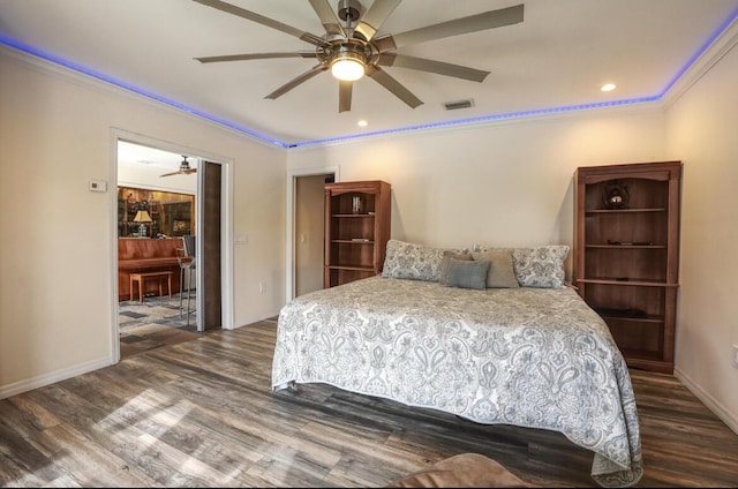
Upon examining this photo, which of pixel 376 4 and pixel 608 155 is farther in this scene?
pixel 608 155

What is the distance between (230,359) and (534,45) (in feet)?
11.8

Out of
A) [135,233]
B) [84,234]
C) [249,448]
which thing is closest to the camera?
[249,448]

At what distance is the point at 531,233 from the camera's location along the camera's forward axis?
3.58 m

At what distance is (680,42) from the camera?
7.26 ft

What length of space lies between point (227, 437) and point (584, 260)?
328cm

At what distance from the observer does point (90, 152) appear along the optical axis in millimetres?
2760

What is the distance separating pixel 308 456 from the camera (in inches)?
69.6

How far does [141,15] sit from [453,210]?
3.24 meters

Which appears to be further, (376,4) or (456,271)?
(456,271)

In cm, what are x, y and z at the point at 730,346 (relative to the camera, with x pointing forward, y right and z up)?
(209, 232, -65)

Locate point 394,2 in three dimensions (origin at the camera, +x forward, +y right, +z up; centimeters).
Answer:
(150, 12, 112)

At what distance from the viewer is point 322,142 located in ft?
15.3

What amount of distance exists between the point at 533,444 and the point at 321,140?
415 cm

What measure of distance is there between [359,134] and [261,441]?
3.63 meters

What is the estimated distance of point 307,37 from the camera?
176cm

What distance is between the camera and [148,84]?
292 centimetres

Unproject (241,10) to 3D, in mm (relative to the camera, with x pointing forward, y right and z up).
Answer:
(1513, -591, 1083)

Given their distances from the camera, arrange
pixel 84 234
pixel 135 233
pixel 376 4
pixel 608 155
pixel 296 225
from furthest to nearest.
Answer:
pixel 135 233 > pixel 296 225 > pixel 608 155 > pixel 84 234 > pixel 376 4

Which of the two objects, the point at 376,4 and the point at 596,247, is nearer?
the point at 376,4

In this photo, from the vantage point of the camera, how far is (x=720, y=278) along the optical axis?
2229 millimetres

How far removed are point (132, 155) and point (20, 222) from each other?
3956 mm

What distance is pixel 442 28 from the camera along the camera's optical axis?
1645 mm
